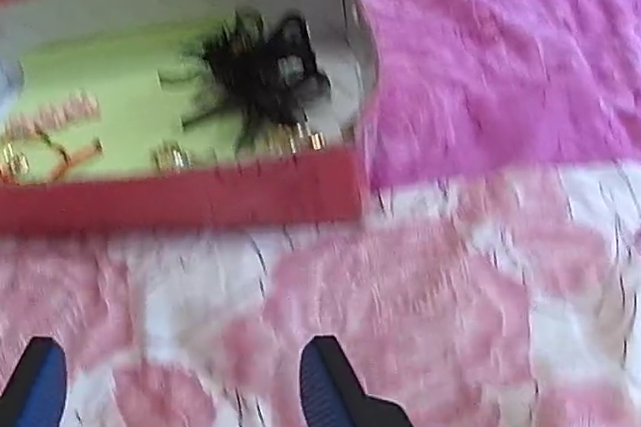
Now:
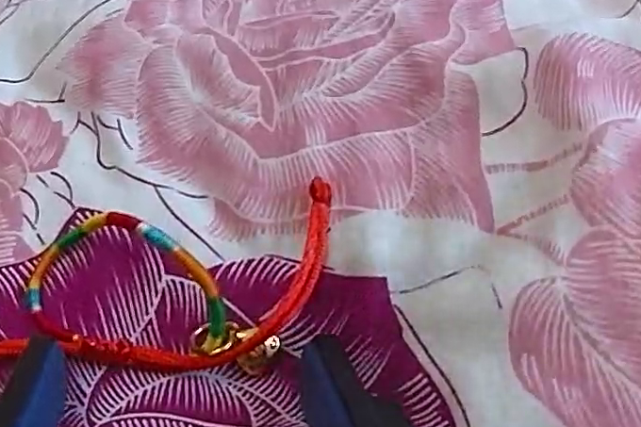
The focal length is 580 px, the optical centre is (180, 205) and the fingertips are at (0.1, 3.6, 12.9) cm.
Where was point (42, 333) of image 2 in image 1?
out of view
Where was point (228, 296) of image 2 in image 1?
out of view
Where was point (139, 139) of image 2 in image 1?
[272, 422]
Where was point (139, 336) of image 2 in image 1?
out of view
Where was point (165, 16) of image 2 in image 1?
[291, 316]
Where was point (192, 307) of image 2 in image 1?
out of view
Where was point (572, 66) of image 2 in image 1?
[563, 404]
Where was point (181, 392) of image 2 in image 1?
out of view
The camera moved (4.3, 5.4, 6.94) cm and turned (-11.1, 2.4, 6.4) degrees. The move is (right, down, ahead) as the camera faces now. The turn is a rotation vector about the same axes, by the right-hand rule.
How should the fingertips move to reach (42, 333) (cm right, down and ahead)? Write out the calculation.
In image 1: out of view, so can't triangulate
Depth by eye ≈ 12.6 cm
Right of the camera ≈ -3.1 cm
Down from the camera ≈ 2.9 cm
Offset = (right, down, depth) - fingertips = (-3.1, 2.9, 12.6) - (0.1, 3.6, 12.9) = (-3.2, -0.7, -0.3) cm
Is that point where the fingertips would close? maybe
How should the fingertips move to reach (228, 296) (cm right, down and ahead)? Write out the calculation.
In image 1: out of view, so can't triangulate
Depth by eye ≈ 12.0 cm
Right of the camera = (x - centre x) · depth / focal length = (228 - 180) · 12.0 / 580 = 1.0 cm
Down from the camera = (y - centre y) · depth / focal length = (296 - 205) · 12.0 / 580 = 1.9 cm
Offset = (right, down, depth) - fingertips = (1.0, 1.9, 12.0) - (0.1, 3.6, 12.9) = (0.9, -1.7, -0.9) cm
Is that point where the fingertips would close? no
